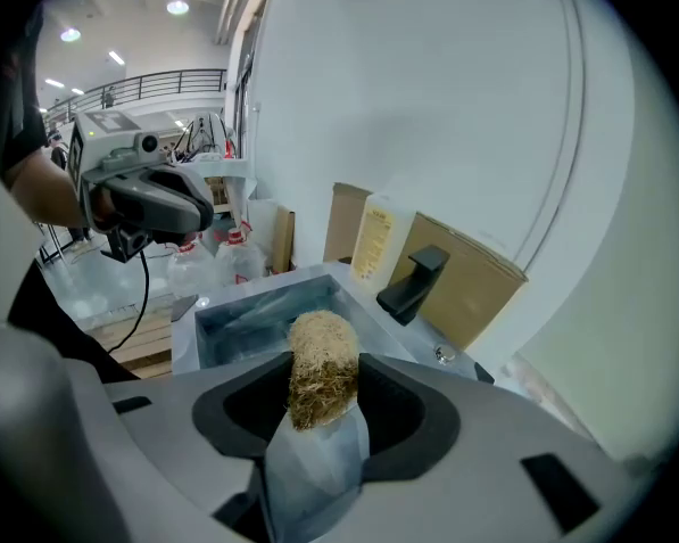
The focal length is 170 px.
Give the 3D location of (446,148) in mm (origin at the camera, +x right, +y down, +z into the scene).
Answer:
(243, -274, 304)

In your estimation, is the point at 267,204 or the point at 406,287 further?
the point at 267,204

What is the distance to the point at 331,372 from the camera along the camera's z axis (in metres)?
0.09

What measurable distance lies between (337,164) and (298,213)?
1.315 ft

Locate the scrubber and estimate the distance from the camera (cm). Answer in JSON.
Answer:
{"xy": [321, 369], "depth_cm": 9.3}

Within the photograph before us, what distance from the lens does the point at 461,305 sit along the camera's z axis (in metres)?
0.33

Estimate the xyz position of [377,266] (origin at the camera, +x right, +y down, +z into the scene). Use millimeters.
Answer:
(84, -10, 380)

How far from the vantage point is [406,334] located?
34.2cm

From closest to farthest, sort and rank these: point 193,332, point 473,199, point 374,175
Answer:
point 193,332 → point 473,199 → point 374,175

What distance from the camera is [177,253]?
63.3 cm

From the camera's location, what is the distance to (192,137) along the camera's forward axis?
855mm

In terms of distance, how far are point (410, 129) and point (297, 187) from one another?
66.0 centimetres

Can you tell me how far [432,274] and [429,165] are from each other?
270 mm

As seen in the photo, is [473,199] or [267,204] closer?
[473,199]

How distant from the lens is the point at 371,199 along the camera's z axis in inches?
13.52

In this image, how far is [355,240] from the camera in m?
0.59

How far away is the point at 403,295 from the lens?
259 millimetres

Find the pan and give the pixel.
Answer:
(309, 470)

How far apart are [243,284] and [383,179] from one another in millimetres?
468
